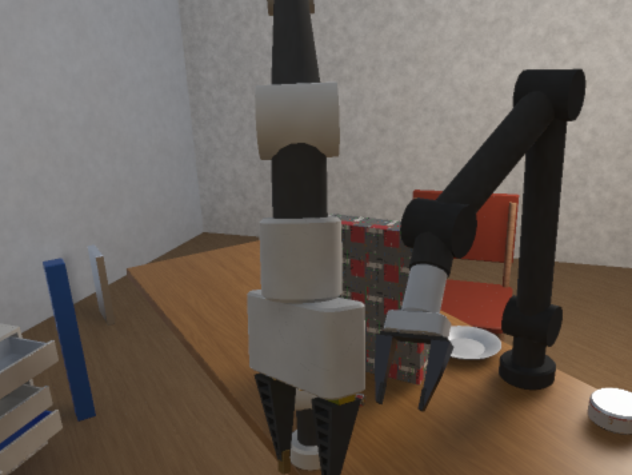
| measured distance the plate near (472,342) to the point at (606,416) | 0.326 metres |
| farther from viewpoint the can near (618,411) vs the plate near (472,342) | The plate |
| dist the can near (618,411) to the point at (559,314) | 0.185 metres |
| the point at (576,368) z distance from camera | 2.634 metres |
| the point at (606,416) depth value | 0.902 metres |
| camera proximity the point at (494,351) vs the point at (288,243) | The point at (288,243) |
